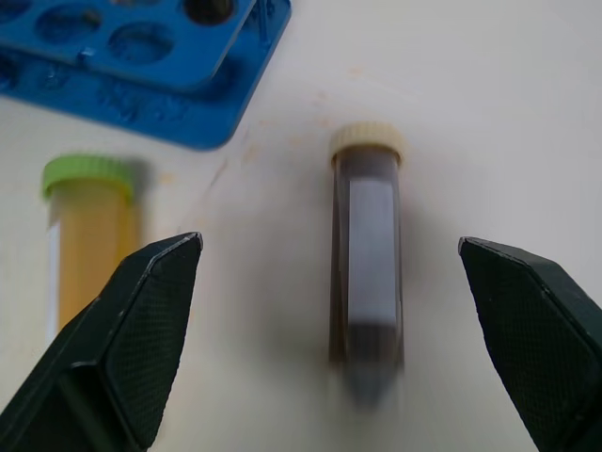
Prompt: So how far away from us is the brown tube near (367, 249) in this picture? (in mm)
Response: Around 148 mm

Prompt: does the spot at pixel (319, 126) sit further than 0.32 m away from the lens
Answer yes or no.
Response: No

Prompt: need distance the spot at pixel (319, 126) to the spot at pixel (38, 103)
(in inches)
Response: Around 6.0 in

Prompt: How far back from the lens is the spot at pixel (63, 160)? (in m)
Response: Around 0.157 m

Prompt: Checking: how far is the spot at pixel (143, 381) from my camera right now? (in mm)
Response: Around 66 mm

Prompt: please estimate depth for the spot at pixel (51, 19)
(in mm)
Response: Around 179 mm

